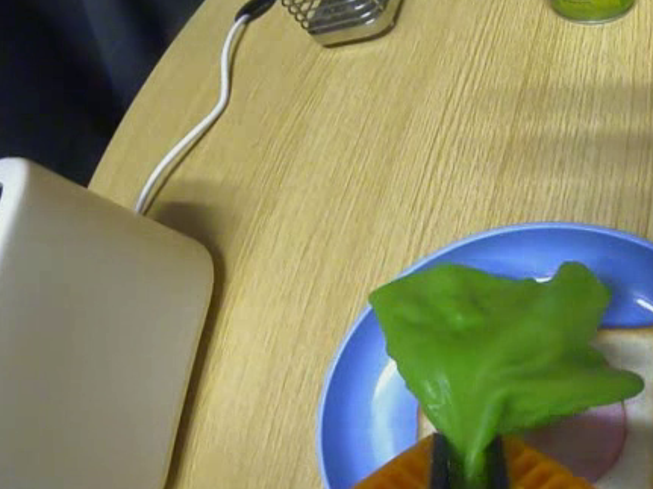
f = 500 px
Is the point at (x=338, y=152) located more distant from the camera compared to the cream toaster at (x=81, y=345)? Return a boolean. Answer: true
What's the depth to the point at (x=565, y=144), in mm? Answer: 247
Give me the range from the camera to the point at (x=652, y=276). Report lengths in mm. Answer: 175
Depth-wise, the point at (x=146, y=302) or the point at (x=246, y=23): which comes first? Answer: point at (x=146, y=302)
